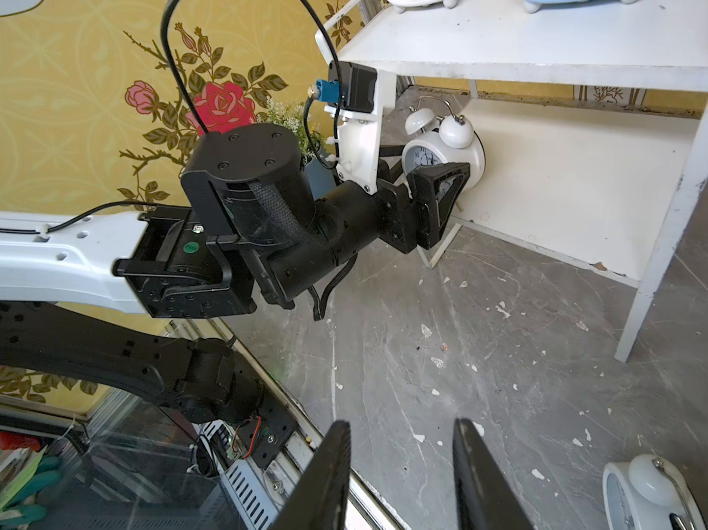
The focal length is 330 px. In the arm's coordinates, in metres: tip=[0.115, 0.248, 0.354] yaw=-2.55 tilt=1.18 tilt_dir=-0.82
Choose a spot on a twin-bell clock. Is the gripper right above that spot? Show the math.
Twin-bell clock: at (444, 147)
Where the gripper would land: (514, 513)
Offset right in the image ~ 0.011 m, ignoring height (the point only appears left of the landing spot because of the viewpoint)
Offset up in the image ~ 0.265 m
Image right, in the arm's axes = (cos(yaw), sin(yaw)) = (cos(-2.55), sin(-2.55)) = (-0.830, -0.558)
Image up, in the arm's axes = (-sin(yaw), cos(yaw)) = (0.558, -0.830)
Move = offset right * image right + offset up * image up = 0.011 * (-0.830, -0.558) + 0.265 * (0.558, -0.830) = (0.139, -0.226) m
Goal = tip + move = (0.115, 0.248) + (0.139, -0.226) = (0.254, 0.022) m
Distance to move = sqrt(0.139**2 + (-0.226)**2) = 0.265 m
Lined up (within 0.02 m)? 0.265 >= 0.02, so no
